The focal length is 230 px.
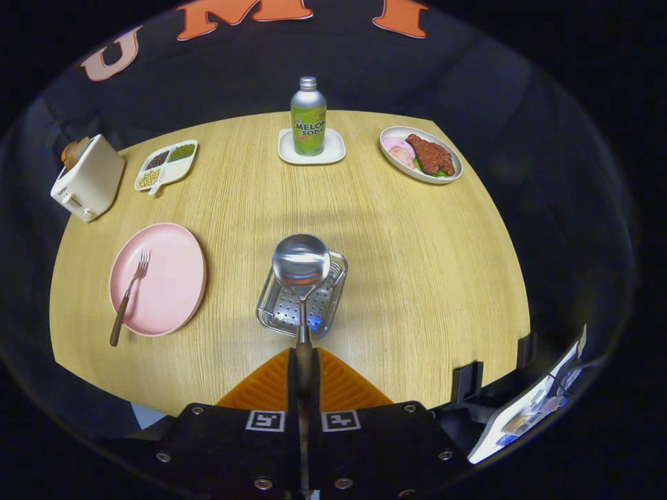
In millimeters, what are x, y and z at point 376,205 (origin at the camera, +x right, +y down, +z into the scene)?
(75, -87, 383)

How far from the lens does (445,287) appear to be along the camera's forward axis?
13.08 inches

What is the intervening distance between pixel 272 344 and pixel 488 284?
382 mm

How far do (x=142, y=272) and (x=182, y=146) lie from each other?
0.374m

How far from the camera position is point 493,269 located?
35.4cm

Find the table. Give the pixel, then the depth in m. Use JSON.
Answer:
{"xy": [424, 264], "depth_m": 0.345}

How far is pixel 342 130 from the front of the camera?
47.9cm

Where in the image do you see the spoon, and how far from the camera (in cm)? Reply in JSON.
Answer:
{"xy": [301, 267], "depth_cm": 16.1}

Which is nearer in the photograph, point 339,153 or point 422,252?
point 422,252

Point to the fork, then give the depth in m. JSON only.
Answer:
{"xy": [120, 318], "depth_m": 0.217}

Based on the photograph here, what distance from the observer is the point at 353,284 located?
32.3cm

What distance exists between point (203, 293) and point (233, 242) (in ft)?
0.348

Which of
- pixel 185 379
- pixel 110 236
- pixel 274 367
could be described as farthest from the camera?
pixel 110 236

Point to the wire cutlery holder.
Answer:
(333, 305)

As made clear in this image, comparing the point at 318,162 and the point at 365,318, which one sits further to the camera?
the point at 318,162

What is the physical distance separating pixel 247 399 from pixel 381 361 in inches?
10.10

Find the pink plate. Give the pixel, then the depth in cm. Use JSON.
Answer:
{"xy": [174, 278], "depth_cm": 29.5}

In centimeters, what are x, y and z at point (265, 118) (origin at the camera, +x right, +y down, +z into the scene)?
(-17.0, -41.3, 49.9)

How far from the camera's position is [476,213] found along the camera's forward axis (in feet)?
1.321

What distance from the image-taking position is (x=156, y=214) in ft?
1.139

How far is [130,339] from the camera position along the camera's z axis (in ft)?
0.805

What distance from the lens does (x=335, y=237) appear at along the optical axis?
0.352 metres
